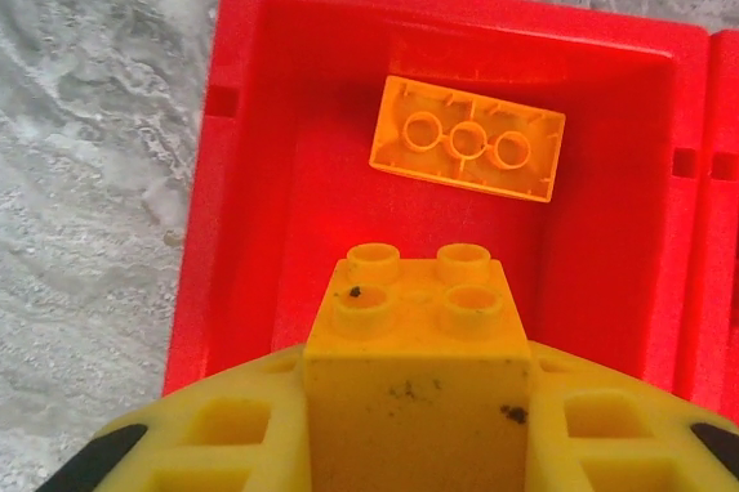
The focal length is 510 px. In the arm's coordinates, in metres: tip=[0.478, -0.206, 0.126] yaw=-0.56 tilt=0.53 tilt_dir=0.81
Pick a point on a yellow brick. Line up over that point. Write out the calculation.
Yellow brick: pixel (421, 318)
Going straight down, the gripper lands at: (414, 373)
Offset right in the image ~ -0.002 m
Offset up in the image ~ 0.014 m
Image right, in the arm's axes = (cos(yaw), sin(yaw)) = (cos(-0.56), sin(-0.56)) = (0.847, -0.531)
Image up, in the arm's axes = (-sin(yaw), cos(yaw)) = (0.531, 0.847)
Move = offset right * image right + offset up * image up = -0.002 * (0.847, -0.531) + 0.014 * (0.531, 0.847) = (0.006, 0.013) m
Target = tip + move = (0.478, -0.206) + (0.006, 0.013) = (0.484, -0.193) m
Distance to move = sqrt(0.006**2 + 0.013**2) = 0.014 m
Lined up before moving (within 0.02 m)? 0.014 < 0.02, so yes
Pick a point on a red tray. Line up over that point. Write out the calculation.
Red tray: pixel (463, 4)
Going straight down, the gripper lands at: (414, 373)
Offset right in the image ~ 0.014 m
Offset up in the image ~ 0.080 m
Image right, in the arm's axes = (cos(yaw), sin(yaw)) = (cos(-0.56), sin(-0.56)) = (0.847, -0.531)
Image up, in the arm's axes = (-sin(yaw), cos(yaw)) = (0.531, 0.847)
Move = offset right * image right + offset up * image up = 0.014 * (0.847, -0.531) + 0.080 * (0.531, 0.847) = (0.054, 0.060) m
Target = tip + move = (0.478, -0.206) + (0.054, 0.060) = (0.532, -0.146) m
Distance to move = sqrt(0.054**2 + 0.060**2) = 0.081 m
Lined up before moving (within 0.02 m)? 0.081 >= 0.02, so no
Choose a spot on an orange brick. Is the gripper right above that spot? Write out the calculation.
Orange brick: pixel (468, 138)
Going straight down, the gripper lands at: (414, 373)
Offset right in the image ~ 0.026 m
Offset up in the image ~ 0.055 m
Image right, in the arm's axes = (cos(yaw), sin(yaw)) = (cos(-0.56), sin(-0.56)) = (0.847, -0.531)
Image up, in the arm's axes = (-sin(yaw), cos(yaw)) = (0.531, 0.847)
Move = offset right * image right + offset up * image up = 0.026 * (0.847, -0.531) + 0.055 * (0.531, 0.847) = (0.051, 0.033) m
Target = tip + move = (0.478, -0.206) + (0.051, 0.033) = (0.529, -0.173) m
Distance to move = sqrt(0.051**2 + 0.033**2) = 0.061 m
Lined up (within 0.02 m)? 0.061 >= 0.02, so no
